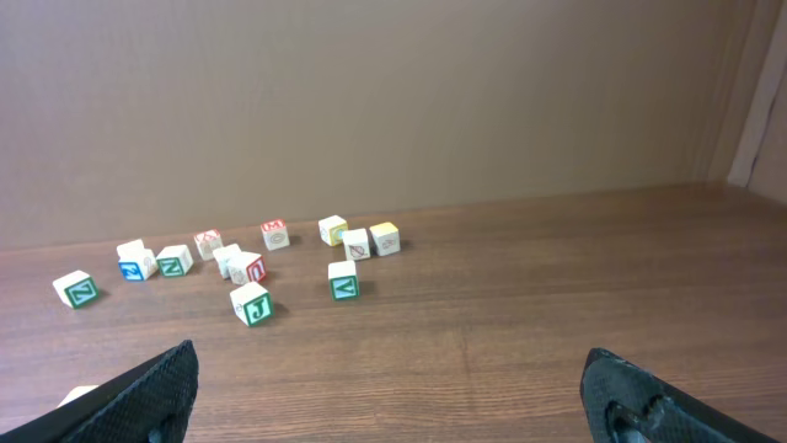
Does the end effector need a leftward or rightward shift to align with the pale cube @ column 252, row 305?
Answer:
Left.
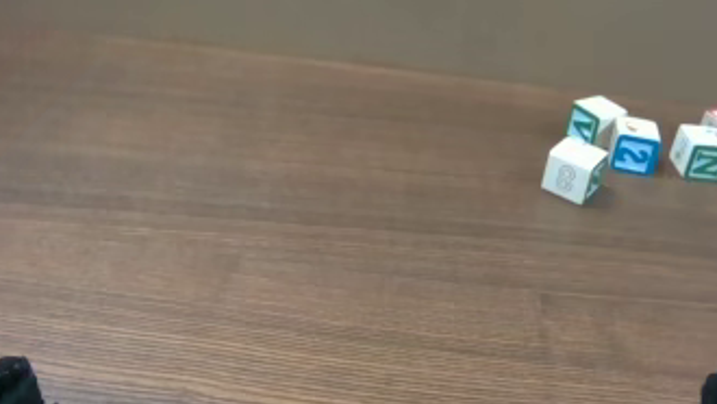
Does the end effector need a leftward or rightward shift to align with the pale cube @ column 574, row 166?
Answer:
Right.
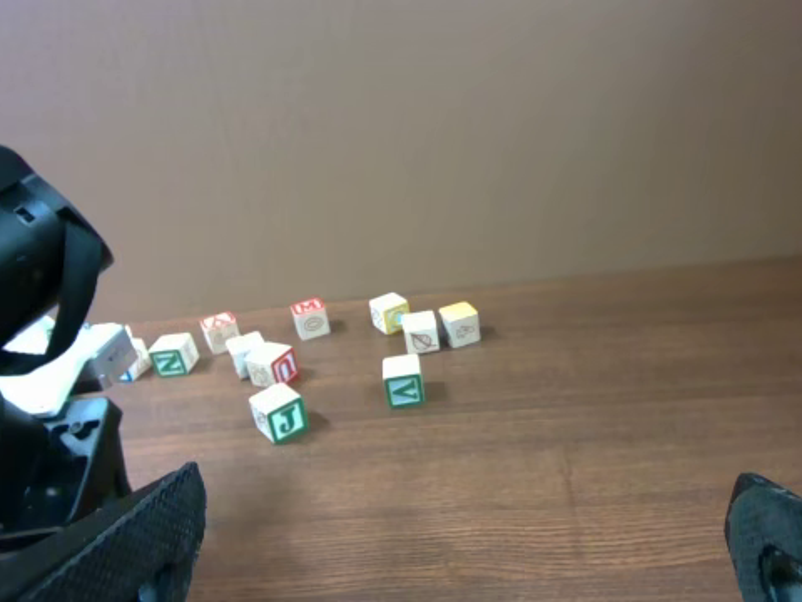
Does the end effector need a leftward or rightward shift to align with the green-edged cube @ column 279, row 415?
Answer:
Left.
